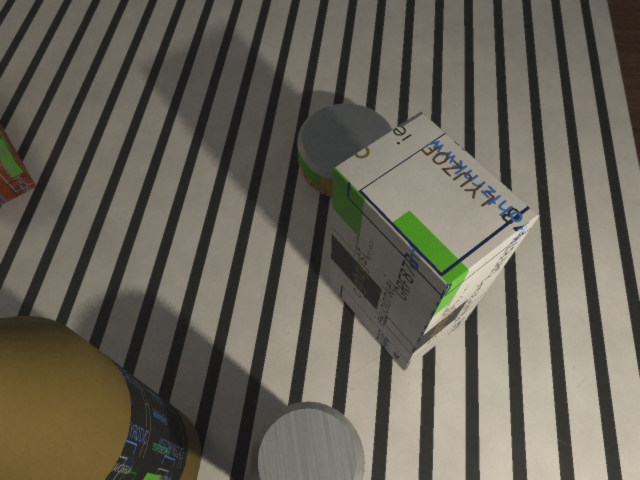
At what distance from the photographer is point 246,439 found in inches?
14.58

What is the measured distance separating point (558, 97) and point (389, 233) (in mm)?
344

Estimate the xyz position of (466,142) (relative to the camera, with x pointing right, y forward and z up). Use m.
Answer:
(0.137, 0.492, 0.091)

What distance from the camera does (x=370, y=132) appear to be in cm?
45.4

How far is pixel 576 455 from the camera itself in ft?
1.192

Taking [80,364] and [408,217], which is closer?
[80,364]

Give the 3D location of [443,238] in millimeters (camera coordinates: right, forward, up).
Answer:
(62, 262, 1)

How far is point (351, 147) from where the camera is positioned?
0.446m

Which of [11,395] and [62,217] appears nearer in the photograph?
[11,395]

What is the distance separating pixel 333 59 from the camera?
54.4 cm

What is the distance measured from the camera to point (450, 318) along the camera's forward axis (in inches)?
13.40

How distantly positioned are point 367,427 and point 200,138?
0.299 m

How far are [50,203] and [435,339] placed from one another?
1.143ft

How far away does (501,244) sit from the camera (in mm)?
260

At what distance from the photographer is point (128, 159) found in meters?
0.486

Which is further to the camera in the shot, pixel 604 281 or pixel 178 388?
pixel 604 281

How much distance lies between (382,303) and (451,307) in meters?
0.052
